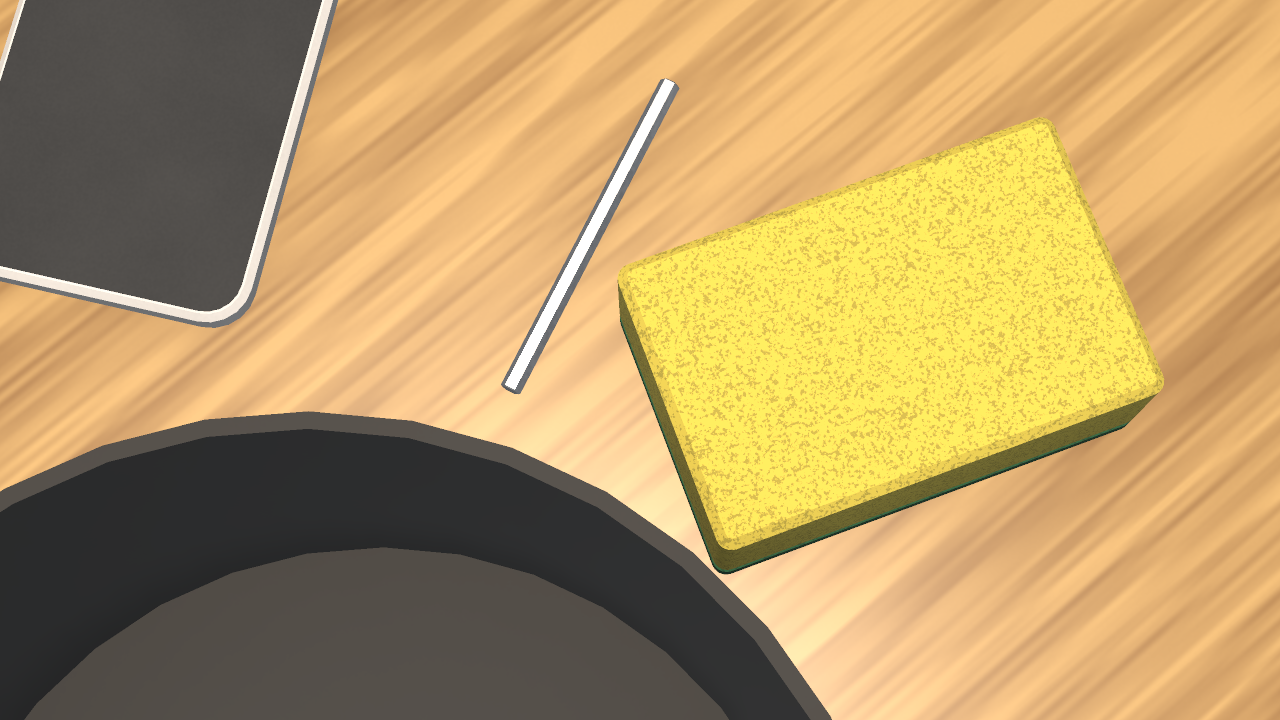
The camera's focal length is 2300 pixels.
Is point x=125, y=496 nearer the camera than point x=1144, y=423, or is it the reverse?
point x=125, y=496
How far is the sponge located at x=885, y=344 from where the picture was taken?
46.7 cm
Say the depth of point x=675, y=494.
49.8 cm
Give me the depth of point x=656, y=106.
51.4 cm
distance camera point x=98, y=268
50.2 cm
Tell me how far it is between the sponge located at x=885, y=344 and point x=1144, y=423.
7.1 cm
